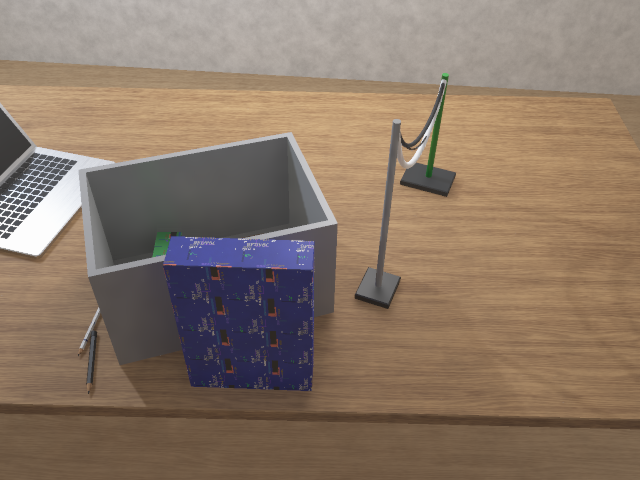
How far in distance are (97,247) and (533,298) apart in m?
0.776

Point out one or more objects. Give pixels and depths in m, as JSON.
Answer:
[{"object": "box", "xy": [244, 311], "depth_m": 0.905}]

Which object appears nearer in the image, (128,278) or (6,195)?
(128,278)

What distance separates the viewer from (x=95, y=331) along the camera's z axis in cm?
111.3

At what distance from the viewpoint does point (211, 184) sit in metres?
1.193

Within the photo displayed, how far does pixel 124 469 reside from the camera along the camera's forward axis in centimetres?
186.9

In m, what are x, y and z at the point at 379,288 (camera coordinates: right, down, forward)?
(0.110, 0.090, 1.184)

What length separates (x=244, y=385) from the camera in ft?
3.405

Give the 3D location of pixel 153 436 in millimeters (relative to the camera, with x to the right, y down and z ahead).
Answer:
(-505, 596, 1944)

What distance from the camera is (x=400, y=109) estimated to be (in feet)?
5.382

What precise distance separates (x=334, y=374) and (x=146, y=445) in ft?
3.571

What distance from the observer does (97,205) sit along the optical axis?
1.145m

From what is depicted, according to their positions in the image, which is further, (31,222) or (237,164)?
(31,222)

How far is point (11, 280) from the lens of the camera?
3.961 ft

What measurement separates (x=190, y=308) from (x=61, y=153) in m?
0.759

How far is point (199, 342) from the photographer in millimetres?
960

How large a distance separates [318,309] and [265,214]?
0.825 ft

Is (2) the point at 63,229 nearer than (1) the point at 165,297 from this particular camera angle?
No
